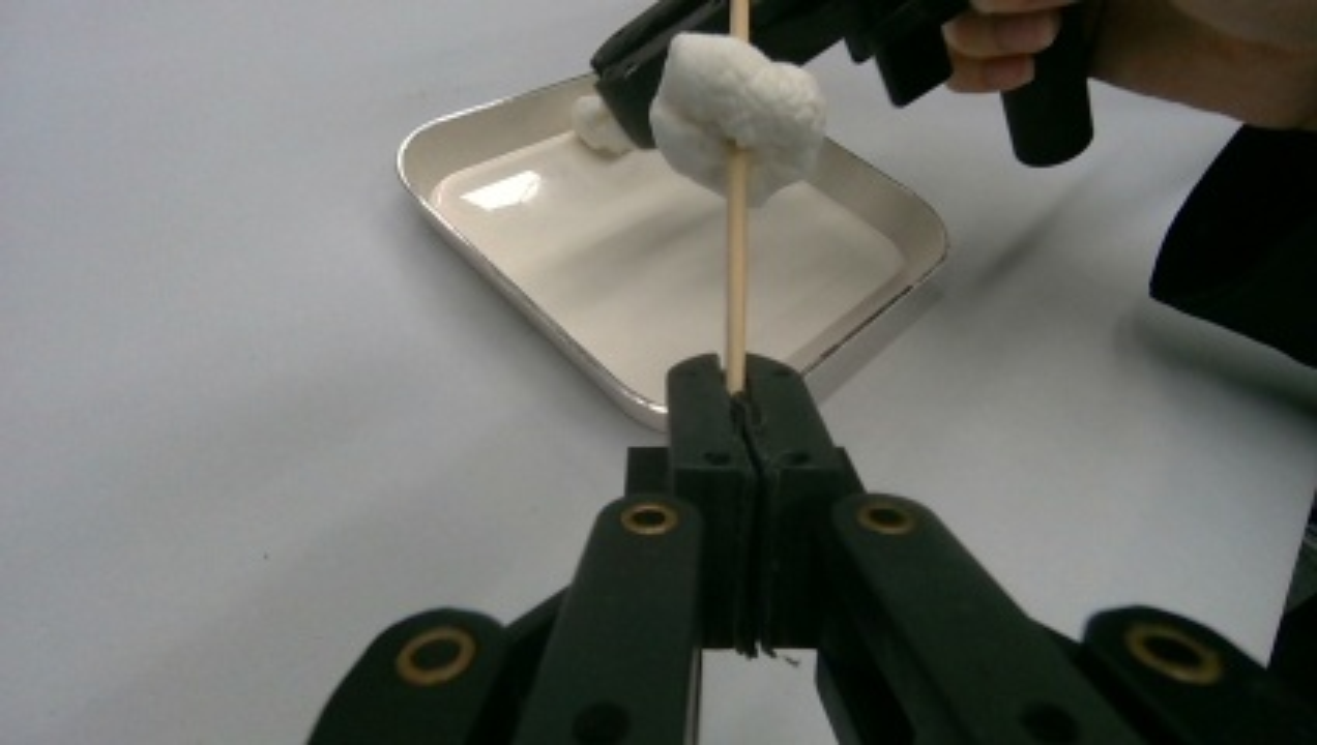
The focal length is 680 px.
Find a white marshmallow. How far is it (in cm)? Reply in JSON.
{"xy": [743, 100], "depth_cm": 10.2}
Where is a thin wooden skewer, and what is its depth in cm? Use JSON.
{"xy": [737, 162], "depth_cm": 11.5}
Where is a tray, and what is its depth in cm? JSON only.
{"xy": [588, 231], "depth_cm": 23.1}
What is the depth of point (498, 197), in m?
0.234
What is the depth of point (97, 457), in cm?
15.4
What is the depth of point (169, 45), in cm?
26.2
